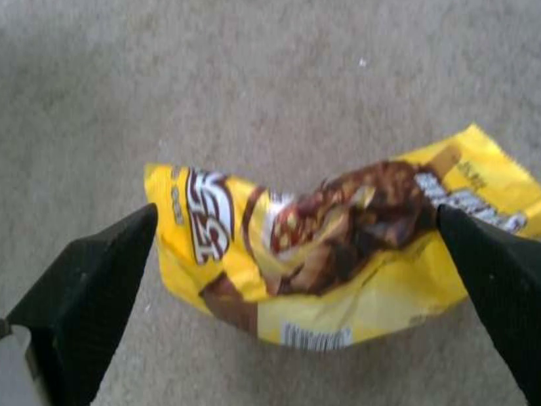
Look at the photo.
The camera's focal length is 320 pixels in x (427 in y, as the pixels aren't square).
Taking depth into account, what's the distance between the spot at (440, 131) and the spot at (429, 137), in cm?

0.7 cm.

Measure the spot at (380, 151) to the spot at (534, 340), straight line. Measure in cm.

11.0 cm.

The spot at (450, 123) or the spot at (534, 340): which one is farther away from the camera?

The spot at (450, 123).

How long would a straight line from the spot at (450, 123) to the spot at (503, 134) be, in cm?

2.7 cm.

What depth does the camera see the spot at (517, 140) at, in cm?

17.1 cm.

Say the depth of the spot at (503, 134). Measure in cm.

17.3 cm.

